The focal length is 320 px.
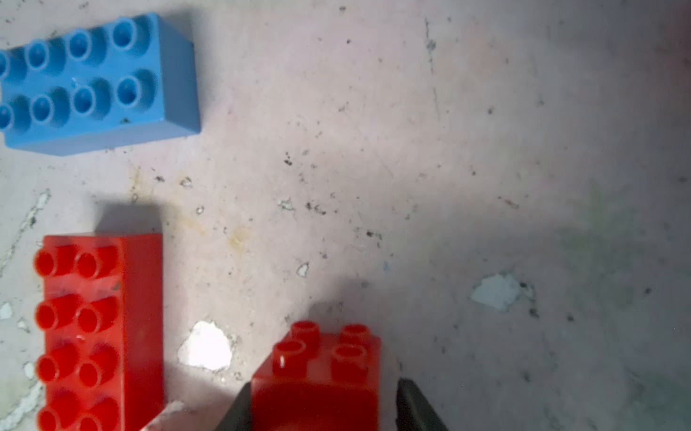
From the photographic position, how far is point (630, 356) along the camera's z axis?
0.097 meters

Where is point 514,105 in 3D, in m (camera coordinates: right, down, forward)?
(0.050, -0.031, 0.100)

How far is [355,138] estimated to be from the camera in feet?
0.346

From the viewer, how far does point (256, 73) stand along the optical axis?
109 mm

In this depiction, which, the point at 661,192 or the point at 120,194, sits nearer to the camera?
the point at 661,192

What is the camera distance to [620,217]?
0.319 ft

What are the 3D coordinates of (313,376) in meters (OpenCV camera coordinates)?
(-0.008, 0.038, 0.080)

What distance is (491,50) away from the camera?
10.1 cm

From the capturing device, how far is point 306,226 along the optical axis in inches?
4.25

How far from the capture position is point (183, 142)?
0.371 ft

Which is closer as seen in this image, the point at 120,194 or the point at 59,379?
the point at 59,379

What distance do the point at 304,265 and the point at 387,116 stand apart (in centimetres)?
5.4

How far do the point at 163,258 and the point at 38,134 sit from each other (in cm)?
5.6

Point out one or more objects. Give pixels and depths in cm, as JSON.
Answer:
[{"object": "small red brick", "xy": [318, 359], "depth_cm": 8.8}, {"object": "tabletop", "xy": [501, 164], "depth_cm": 10.1}]

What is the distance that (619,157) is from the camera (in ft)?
0.318

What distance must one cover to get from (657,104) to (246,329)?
140 mm

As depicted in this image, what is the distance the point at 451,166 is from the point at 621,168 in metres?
0.046
